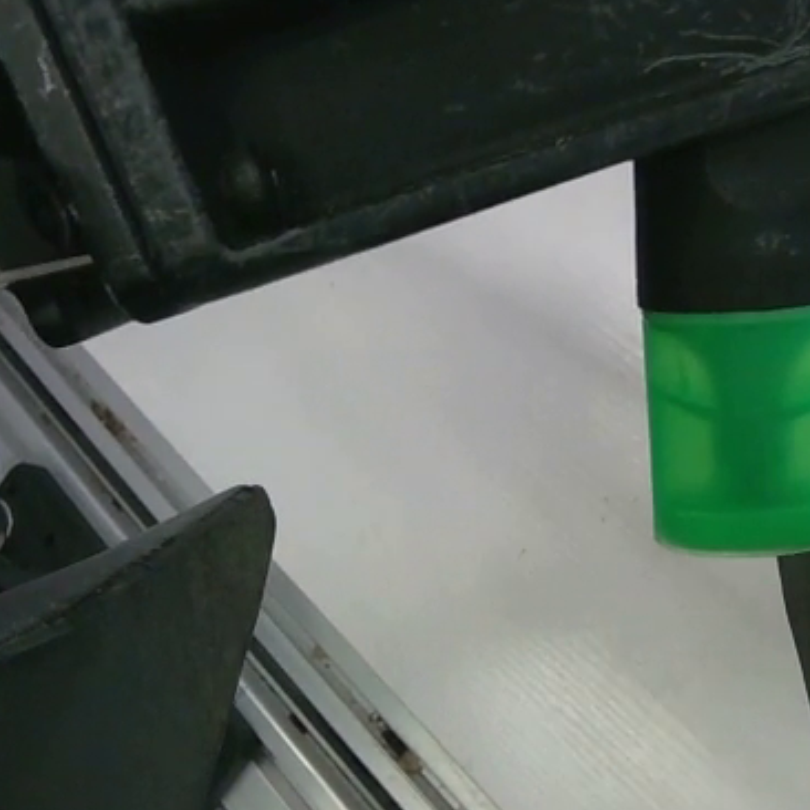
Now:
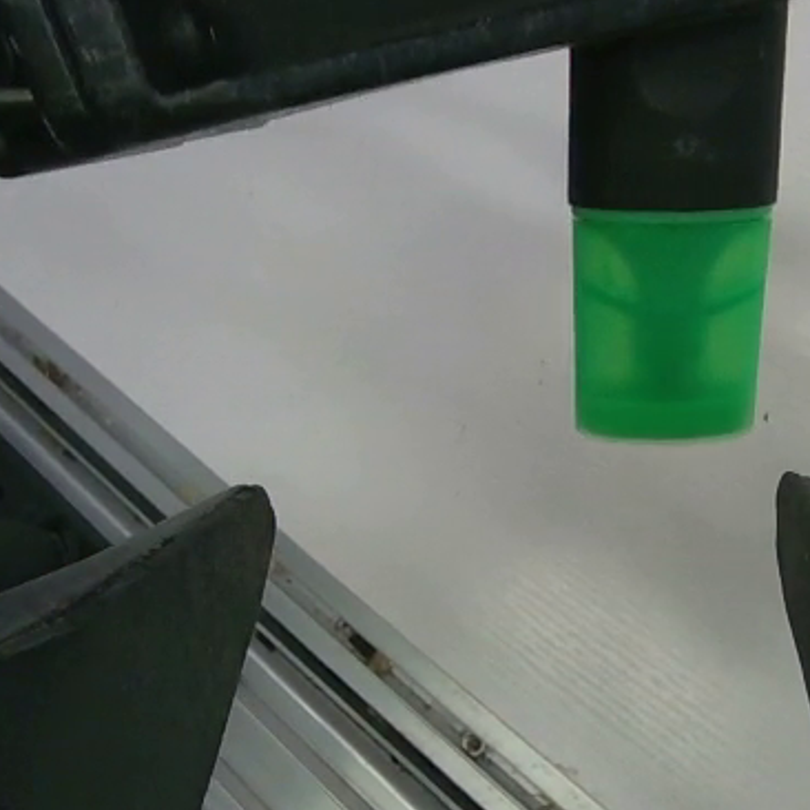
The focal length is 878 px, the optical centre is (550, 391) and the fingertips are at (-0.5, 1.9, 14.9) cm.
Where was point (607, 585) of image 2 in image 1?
[650, 726]
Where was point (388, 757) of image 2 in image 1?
out of view
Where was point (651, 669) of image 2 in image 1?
out of view
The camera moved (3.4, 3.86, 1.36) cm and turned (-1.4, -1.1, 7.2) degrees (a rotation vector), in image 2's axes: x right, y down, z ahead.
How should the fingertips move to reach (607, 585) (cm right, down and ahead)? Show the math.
In image 1: (650, 726)
Lens distortion: small
With the camera's turn undone = (650, 726) rotated by (1.4, 1.1, -7.2) degrees = (706, 687)
Parallax in y = 687 - 585 = 102 px
Pixels from centre = 687 - 391 = 296 px
Depth = (focal length × move down - pixels from centre × move ahead) / parallax = (878 × 3.86 - 296 × 1.36) / 102 = (3389.08 - 402.56) / 102 = 2986.52 / 102 = 29.3 cm
Right of the camera = (x - centre x) × depth / focal length = (607 - 550) × 29.3 / 878 = 1.9 cm
Down from the camera = (y - centre y) × depth / focal length = (585 - 391) × 29.3 / 878 = 6.5 cm
Offset = (right, down, depth) - fingertips = (1.9, 6.5, 29.3) - (-0.5, 1.9, 14.9) = (2.4, 4.6, 14.4) cm
If I closed now, would that point be between the fingertips? no
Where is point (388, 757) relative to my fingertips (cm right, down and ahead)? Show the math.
In image 1: out of view, so can't triangulate
Depth ≈ 30.7 cm
Right of the camera = (x - centre x) × depth / focal length = (388 - 550) × 30.7 / 878 = -5.7 cm
Down from the camera = (y - centre y) × depth / focal length = (757 - 391) × 30.7 / 878 = 12.8 cm
Offset = (right, down, depth) - fingertips = (-5.7, 12.8, 30.7) - (-0.5, 1.9, 14.9) = (-5.2, 10.9, 15.8) cm
If I closed now, would that point be between the fingertips? no
